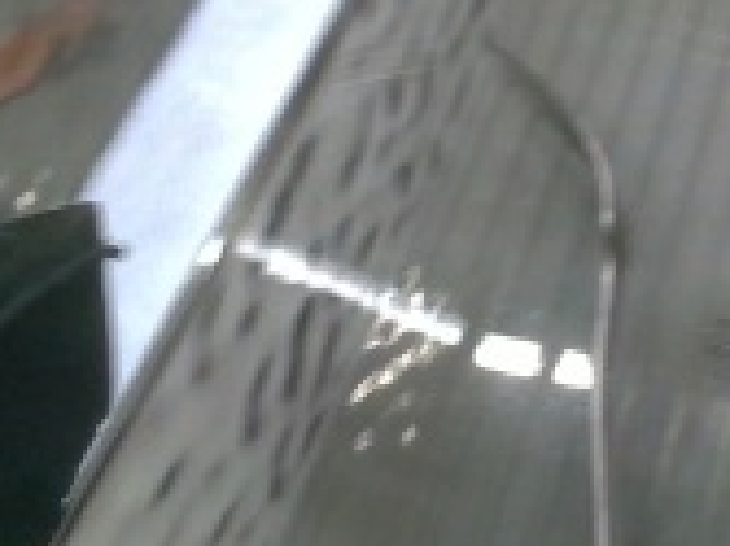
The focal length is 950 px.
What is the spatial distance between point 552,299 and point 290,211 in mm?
74

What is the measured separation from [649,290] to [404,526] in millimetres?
73

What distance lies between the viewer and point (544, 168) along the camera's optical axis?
0.224 m

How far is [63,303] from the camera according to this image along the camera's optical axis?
82 millimetres

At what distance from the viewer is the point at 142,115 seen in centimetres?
25.9

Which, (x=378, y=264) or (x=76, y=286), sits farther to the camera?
(x=378, y=264)

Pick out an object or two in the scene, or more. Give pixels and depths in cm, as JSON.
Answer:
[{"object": "thin metal utensil", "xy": [605, 430], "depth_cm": 19.4}]

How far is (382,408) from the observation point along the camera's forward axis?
20.6cm

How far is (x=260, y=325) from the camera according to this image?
0.163m

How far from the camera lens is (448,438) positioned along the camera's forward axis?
20.0cm

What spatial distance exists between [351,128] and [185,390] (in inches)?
2.29

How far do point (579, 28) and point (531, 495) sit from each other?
12.1cm

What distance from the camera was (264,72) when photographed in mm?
258

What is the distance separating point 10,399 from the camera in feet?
0.245

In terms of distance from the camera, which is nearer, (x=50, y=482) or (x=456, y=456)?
(x=50, y=482)

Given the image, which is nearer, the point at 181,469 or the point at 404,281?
the point at 181,469

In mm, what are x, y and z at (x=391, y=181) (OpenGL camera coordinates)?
(6, 20, -202)

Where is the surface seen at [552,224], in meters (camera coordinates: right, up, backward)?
(0.044, 0.011, -0.217)
